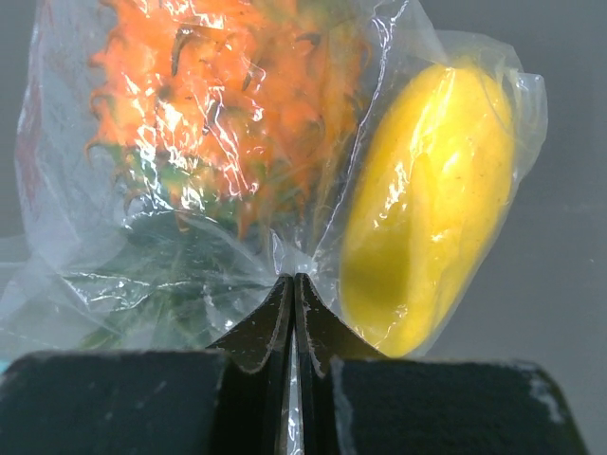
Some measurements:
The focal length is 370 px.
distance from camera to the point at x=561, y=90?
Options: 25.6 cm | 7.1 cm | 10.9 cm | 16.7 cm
16.7 cm
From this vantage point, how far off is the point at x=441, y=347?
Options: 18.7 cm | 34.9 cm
18.7 cm
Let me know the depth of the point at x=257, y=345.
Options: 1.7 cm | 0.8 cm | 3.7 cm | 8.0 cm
8.0 cm
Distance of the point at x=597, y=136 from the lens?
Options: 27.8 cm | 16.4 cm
16.4 cm
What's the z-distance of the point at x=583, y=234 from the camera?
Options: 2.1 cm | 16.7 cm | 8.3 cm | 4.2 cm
16.7 cm
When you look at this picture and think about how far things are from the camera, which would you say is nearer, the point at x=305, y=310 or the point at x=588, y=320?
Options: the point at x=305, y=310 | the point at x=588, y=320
the point at x=305, y=310
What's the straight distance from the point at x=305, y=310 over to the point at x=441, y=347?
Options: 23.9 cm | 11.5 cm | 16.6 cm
11.5 cm
